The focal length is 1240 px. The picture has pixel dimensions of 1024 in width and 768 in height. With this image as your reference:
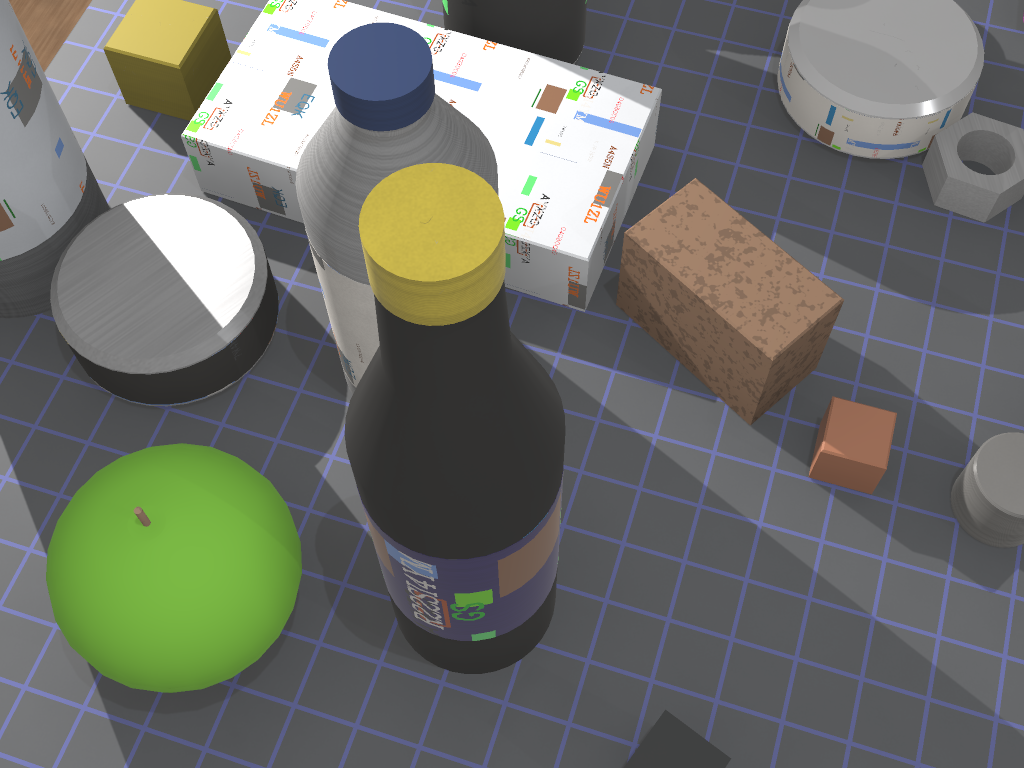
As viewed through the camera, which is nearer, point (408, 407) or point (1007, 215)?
point (408, 407)

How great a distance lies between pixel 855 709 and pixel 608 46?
1.056 feet

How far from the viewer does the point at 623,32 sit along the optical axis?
1.939ft

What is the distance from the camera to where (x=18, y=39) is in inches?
17.14

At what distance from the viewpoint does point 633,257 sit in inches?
18.83

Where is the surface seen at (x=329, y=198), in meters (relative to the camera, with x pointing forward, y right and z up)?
(0.383, -0.056, 0.057)

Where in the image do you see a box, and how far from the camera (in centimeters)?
(725, 300), 45.5 centimeters

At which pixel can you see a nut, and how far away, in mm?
[982,149], 544 mm

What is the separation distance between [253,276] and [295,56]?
0.366 feet

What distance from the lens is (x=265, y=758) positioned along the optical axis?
0.430m

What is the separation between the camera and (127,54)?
0.539 metres

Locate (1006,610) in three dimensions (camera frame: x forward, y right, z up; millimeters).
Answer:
(452, 180, -83)

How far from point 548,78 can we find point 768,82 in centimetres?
11.5

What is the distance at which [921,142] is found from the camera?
0.542 metres

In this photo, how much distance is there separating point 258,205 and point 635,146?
0.542ft

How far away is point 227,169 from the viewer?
52.4 cm

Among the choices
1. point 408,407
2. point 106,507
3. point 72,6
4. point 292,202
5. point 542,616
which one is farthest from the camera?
point 72,6

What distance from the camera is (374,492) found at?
0.325 m

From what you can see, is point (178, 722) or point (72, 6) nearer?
point (178, 722)
